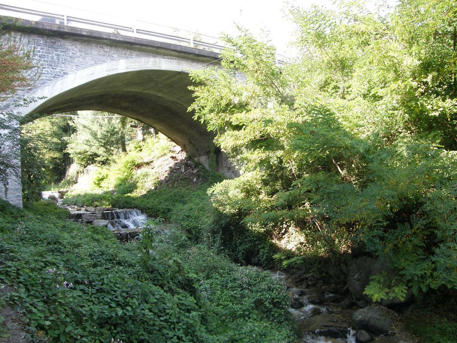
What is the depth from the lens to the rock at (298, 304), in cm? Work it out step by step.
Edge pixels: (289, 304), (304, 304)
True size across the view: about 31.0 cm
Size in pixels = 304 - 289 = 15 px
Focal length: about 330 px
Depth = focal length * true size / size in pixels = 330 * 31.0 / 15 = 682.0 cm
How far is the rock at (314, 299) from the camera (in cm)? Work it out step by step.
Edge pixels: (307, 299), (322, 299)
True size across the view: about 32.0 cm
Size in pixels = 322 - 307 = 15 px
Depth = focal length * true size / size in pixels = 330 * 32.0 / 15 = 704.0 cm
